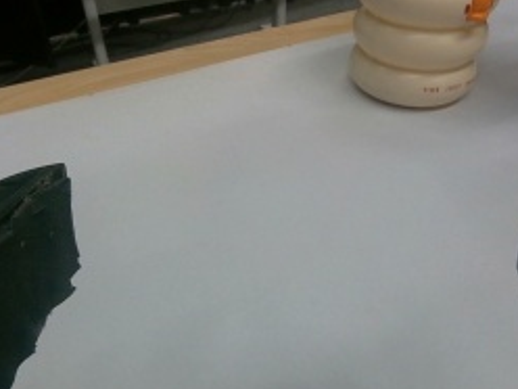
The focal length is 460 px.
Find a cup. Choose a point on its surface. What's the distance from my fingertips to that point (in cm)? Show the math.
Where the fingertips would meet: pixel (293, 198), depth: about 11.4 cm
Cup: pixel (422, 32), depth: about 32.1 cm
Forward = object depth - fingertip depth = 32.1 - 11.4 = 20.7 cm
Right of the fingertips: about 11.0 cm
Down from the fingertips: about -10.4 cm
Total distance = sqrt(forward^2 + right^2 + down^2) = sqrt(20.7^2 + 11.0^2 + (-10.4)^2) = 25.6 cm
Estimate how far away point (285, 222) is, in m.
0.266
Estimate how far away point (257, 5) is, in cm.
232.1
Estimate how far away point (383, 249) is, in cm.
24.8
